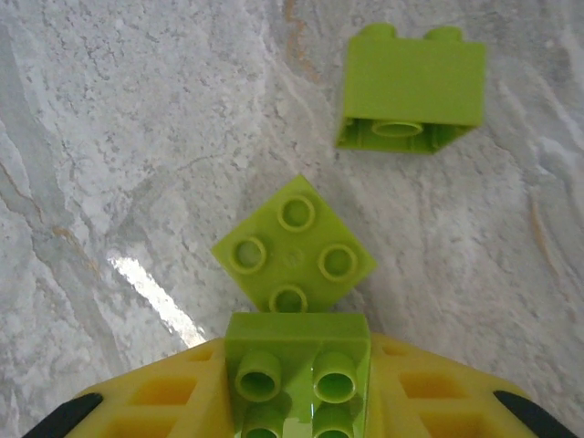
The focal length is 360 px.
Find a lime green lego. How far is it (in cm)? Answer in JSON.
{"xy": [414, 96], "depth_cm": 8.0}
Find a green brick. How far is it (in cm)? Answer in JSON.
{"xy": [298, 365], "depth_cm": 7.8}
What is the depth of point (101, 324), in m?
0.11
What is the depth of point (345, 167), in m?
0.11
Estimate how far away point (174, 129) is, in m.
0.11
